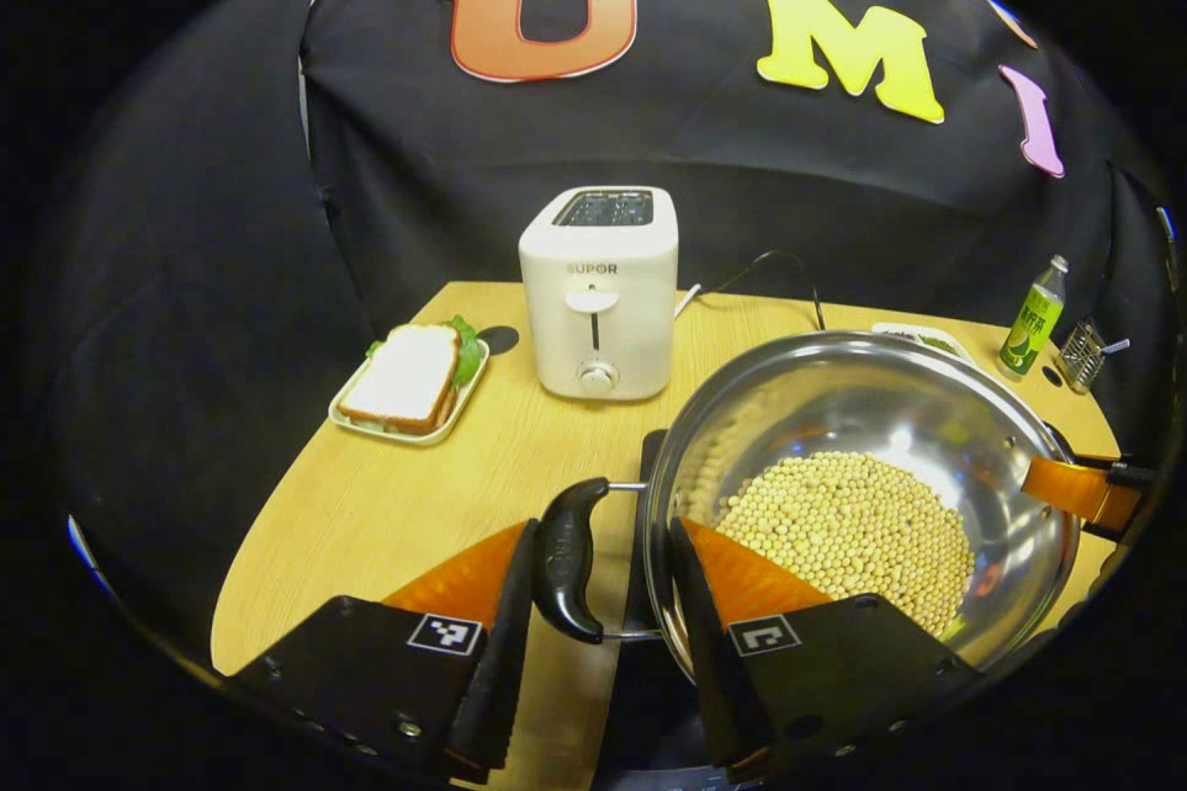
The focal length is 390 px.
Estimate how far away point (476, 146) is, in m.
0.47
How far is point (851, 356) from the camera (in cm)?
21.8
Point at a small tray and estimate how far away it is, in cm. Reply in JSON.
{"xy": [343, 421], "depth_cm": 30.0}
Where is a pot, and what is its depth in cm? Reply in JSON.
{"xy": [831, 391], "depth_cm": 22.5}
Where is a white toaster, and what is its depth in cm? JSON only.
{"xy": [600, 239], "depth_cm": 27.2}
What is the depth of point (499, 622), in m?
0.07
